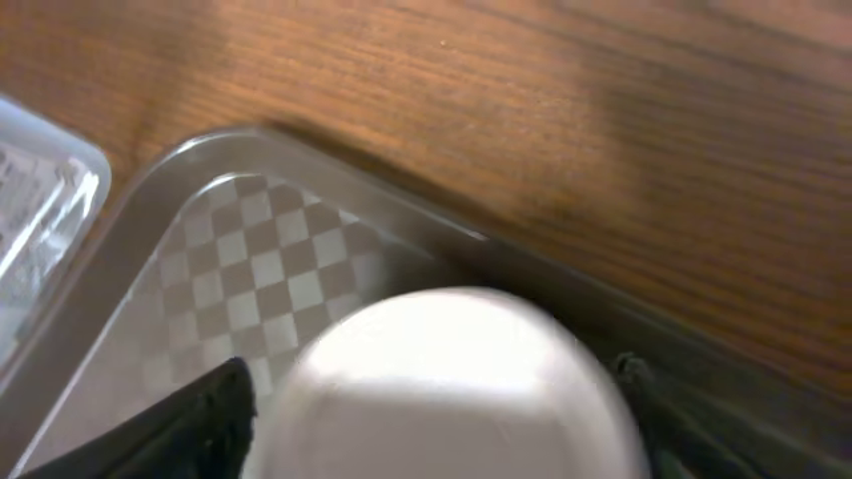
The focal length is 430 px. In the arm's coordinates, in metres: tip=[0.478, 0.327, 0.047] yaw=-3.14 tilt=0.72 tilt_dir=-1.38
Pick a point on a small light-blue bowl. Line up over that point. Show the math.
Small light-blue bowl: at (453, 387)
Going straight down, the gripper lands at: (421, 396)
Gap right in the image ≈ 0.010 m
Gap up in the image ≈ 0.003 m
Image right, in the arm's axes = (cos(yaw), sin(yaw)) = (cos(-3.14), sin(-3.14)) = (-1.000, -0.002)
Image up, in the arm's axes = (-sin(yaw), cos(yaw)) = (0.002, -1.000)
Move = gap right * image right + gap up * image up = 0.010 * (-1.000, -0.002) + 0.003 * (0.002, -1.000) = (-0.010, -0.003) m
Target = tip + move = (0.478, 0.327) + (-0.010, -0.003) = (0.468, 0.324) m
Length of the move = sqrt((-0.010)^2 + (-0.003)^2) = 0.010 m
Lined up before the move (within 0.02 m)? 0.010 < 0.02, so yes
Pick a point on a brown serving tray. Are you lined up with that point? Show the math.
Brown serving tray: at (254, 253)
Going straight down, the gripper lands at: (421, 396)
Gap right in the image ≈ -0.073 m
Gap up in the image ≈ 0.046 m
Image right, in the arm's axes = (cos(yaw), sin(yaw)) = (cos(-3.14), sin(-3.14)) = (-1.000, -0.002)
Image up, in the arm's axes = (-sin(yaw), cos(yaw)) = (0.002, -1.000)
Move = gap right * image right + gap up * image up = -0.073 * (-1.000, -0.002) + 0.046 * (0.002, -1.000) = (0.073, -0.046) m
Target = tip + move = (0.478, 0.327) + (0.073, -0.046) = (0.551, 0.281) m
Length of the move = sqrt(0.073^2 + (-0.046)^2) = 0.086 m
Lined up (within 0.02 m)? 0.086 >= 0.02, so no
